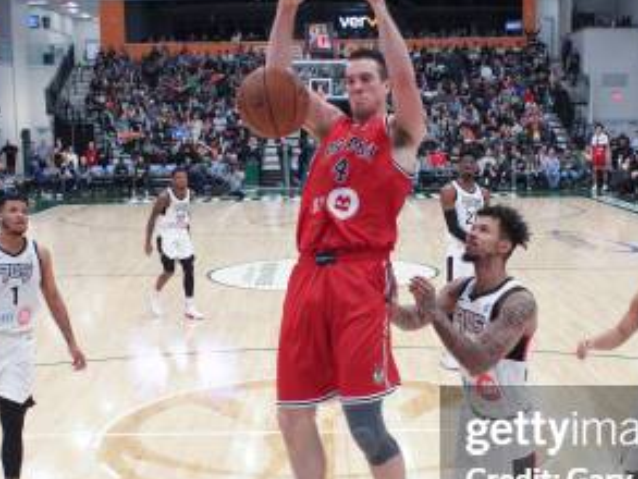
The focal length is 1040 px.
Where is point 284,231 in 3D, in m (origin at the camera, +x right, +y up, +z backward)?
(-0.66, 0.14, -19.75)

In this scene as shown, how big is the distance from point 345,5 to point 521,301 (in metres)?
26.8

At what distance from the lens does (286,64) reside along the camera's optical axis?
11.8ft

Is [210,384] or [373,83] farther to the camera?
[210,384]

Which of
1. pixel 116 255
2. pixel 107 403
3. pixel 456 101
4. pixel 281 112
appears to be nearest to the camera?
pixel 281 112

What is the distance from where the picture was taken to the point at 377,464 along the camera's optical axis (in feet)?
11.6

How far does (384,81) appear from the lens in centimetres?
362

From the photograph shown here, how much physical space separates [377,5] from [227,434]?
439 centimetres

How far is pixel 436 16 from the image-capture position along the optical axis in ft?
134

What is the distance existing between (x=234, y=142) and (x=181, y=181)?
770 inches

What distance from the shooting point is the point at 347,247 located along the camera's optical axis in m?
3.49

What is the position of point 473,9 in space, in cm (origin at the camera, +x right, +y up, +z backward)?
(588, 871, -4019)

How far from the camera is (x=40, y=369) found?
952 cm

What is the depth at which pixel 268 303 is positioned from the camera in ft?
41.3

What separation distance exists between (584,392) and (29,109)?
2784cm

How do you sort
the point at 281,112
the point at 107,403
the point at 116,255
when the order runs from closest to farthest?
the point at 281,112 → the point at 107,403 → the point at 116,255

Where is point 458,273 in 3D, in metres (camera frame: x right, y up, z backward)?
(1.25, -0.31, -9.33)

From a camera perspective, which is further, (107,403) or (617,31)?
(617,31)

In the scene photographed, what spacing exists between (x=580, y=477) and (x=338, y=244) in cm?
383

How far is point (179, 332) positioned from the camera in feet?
35.9

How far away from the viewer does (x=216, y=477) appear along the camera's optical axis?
257 inches

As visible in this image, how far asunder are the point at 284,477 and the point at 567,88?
29.1 m

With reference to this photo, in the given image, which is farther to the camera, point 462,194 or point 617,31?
point 617,31
